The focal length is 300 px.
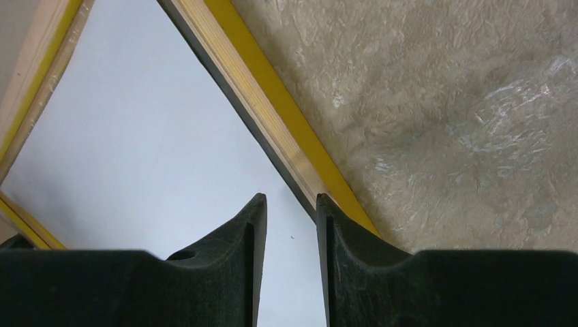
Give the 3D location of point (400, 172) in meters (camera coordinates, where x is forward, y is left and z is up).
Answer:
(0.155, -0.055, -0.002)

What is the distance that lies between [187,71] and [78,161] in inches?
7.12

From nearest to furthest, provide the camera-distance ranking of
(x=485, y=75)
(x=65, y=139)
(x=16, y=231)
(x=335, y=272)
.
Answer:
(x=335, y=272), (x=485, y=75), (x=65, y=139), (x=16, y=231)

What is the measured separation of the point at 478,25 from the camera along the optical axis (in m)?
0.112

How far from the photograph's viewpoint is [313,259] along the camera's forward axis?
21.6cm

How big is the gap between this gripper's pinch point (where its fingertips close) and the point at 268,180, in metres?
0.047

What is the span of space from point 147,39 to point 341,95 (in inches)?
4.79

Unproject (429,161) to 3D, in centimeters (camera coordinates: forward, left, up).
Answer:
(14.6, -6.7, 0.3)

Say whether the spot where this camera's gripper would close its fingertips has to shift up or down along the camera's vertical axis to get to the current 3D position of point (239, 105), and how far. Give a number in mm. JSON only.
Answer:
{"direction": "up", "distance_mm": 50}

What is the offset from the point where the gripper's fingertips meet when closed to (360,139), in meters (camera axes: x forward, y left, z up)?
(0.005, -0.036, 0.030)

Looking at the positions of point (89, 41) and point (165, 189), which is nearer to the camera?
point (89, 41)

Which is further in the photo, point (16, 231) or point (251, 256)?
point (16, 231)

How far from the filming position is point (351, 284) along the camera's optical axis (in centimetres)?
6.0

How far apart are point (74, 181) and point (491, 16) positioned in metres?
0.358

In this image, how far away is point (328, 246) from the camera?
9.4 cm

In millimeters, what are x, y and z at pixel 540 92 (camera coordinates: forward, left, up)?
(115, -97, 30)

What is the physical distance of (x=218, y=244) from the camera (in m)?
0.082

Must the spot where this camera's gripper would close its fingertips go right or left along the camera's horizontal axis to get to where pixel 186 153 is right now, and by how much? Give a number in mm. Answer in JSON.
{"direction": "left", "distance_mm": 76}

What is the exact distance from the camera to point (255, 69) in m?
0.143

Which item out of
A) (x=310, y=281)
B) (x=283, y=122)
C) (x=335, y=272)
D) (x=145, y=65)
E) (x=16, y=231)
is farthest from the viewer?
(x=16, y=231)

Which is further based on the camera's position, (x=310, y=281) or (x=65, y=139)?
(x=65, y=139)

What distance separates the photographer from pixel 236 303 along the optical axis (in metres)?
0.069

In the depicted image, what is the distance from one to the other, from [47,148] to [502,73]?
1.199 feet

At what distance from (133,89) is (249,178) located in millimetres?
100

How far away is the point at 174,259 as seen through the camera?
0.072 m

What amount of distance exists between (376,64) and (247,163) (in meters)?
0.100

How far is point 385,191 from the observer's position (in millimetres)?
164
